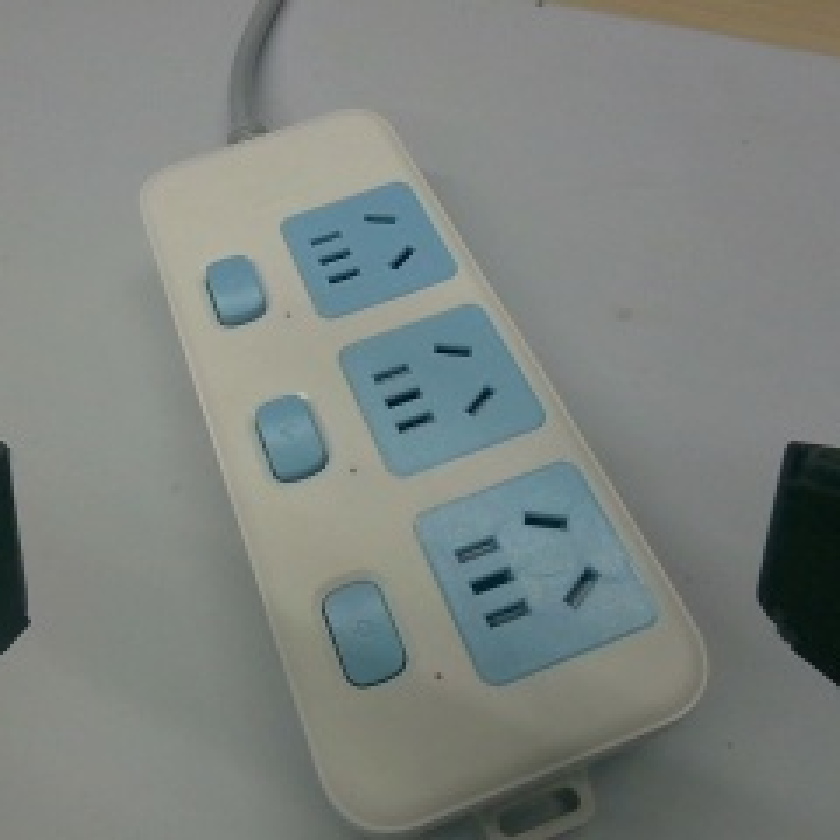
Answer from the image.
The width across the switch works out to 1 cm.
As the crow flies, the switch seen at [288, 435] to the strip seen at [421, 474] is 3 cm.
